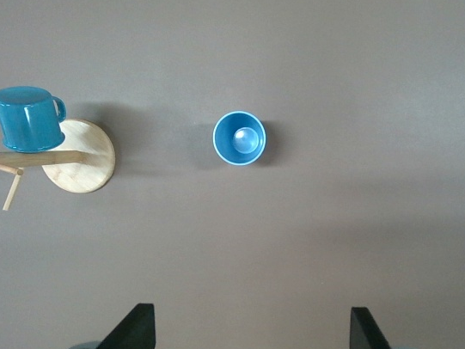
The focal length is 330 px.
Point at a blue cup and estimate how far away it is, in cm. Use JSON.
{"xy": [32, 114], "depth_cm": 43.2}
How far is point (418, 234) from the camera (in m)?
0.622
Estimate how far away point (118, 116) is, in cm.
58.4
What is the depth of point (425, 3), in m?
0.558
